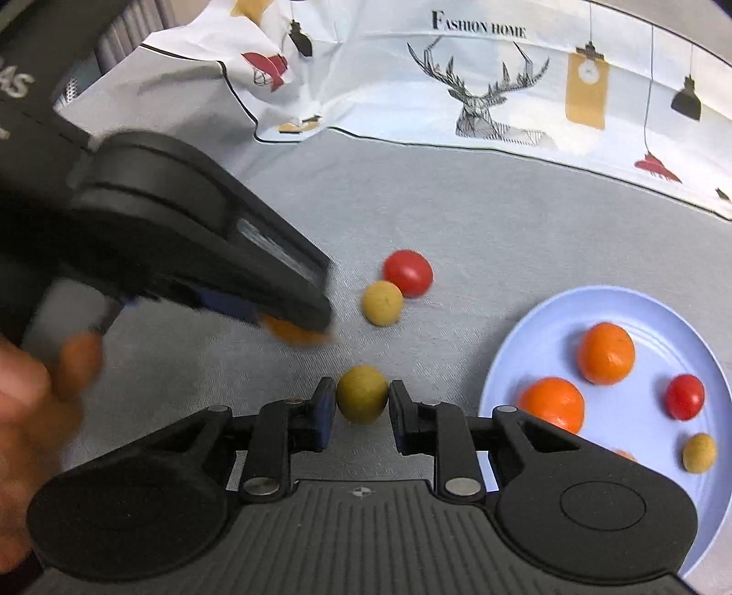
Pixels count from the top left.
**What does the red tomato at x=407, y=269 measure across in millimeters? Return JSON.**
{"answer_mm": 34}

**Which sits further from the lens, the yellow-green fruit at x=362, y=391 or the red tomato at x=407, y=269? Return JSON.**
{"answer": "red tomato"}

